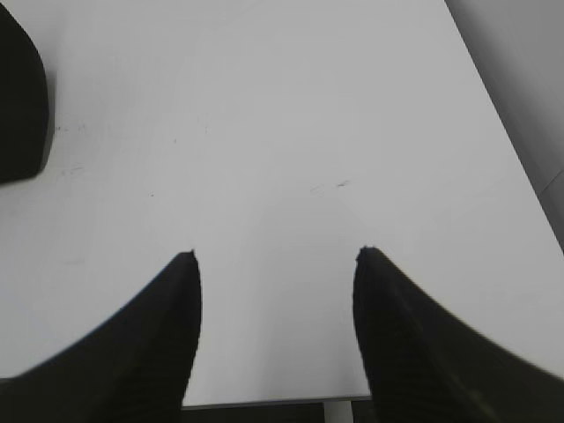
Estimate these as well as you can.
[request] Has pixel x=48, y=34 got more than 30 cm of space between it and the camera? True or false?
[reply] True
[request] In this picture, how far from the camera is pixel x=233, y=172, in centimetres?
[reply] Depth: 39 cm.
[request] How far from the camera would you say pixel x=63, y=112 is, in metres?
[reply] Roughly 0.44 m from the viewpoint.
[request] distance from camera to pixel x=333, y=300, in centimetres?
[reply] It's about 33 cm away.
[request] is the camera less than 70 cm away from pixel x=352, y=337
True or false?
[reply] True
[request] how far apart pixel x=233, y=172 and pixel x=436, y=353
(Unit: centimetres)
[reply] Just about 33 cm.
